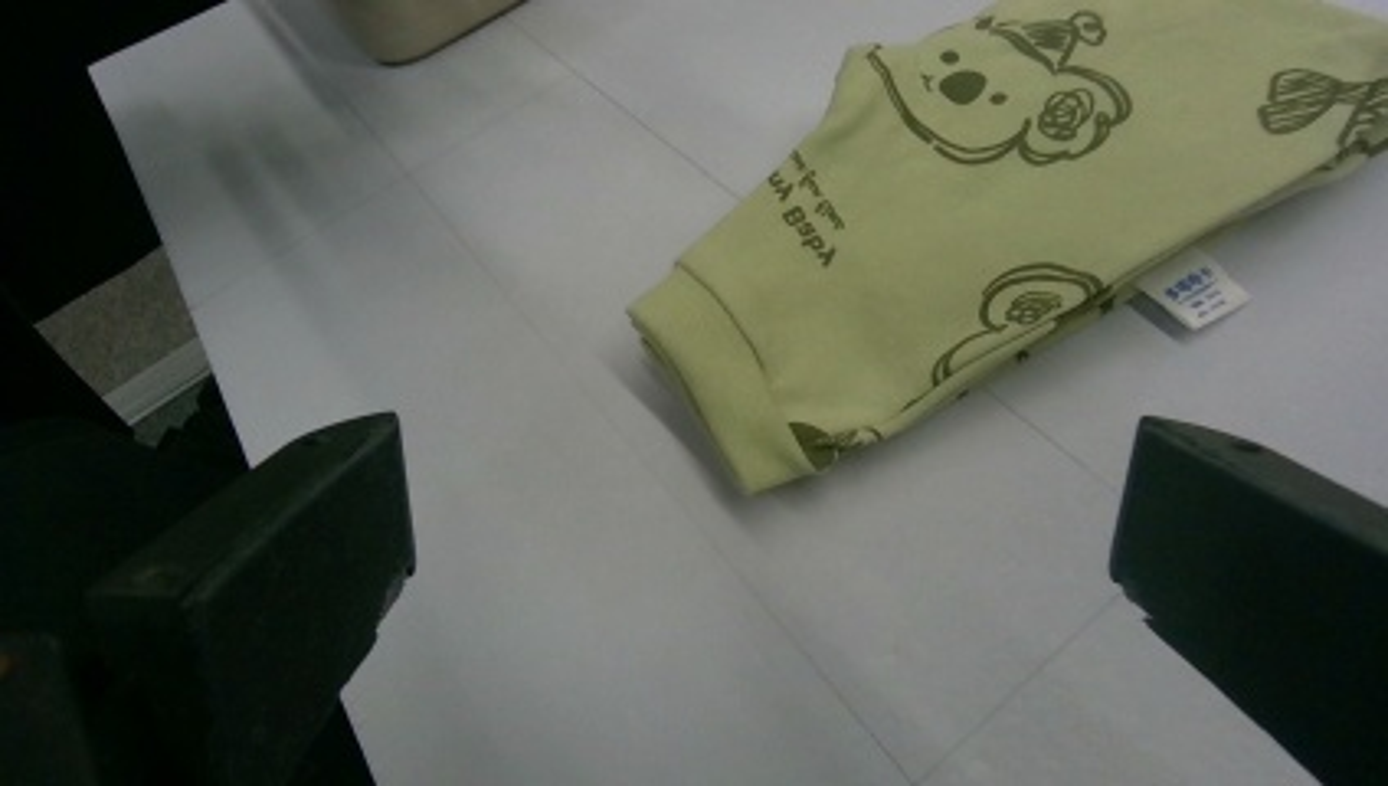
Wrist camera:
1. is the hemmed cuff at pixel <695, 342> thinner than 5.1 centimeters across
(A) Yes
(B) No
A
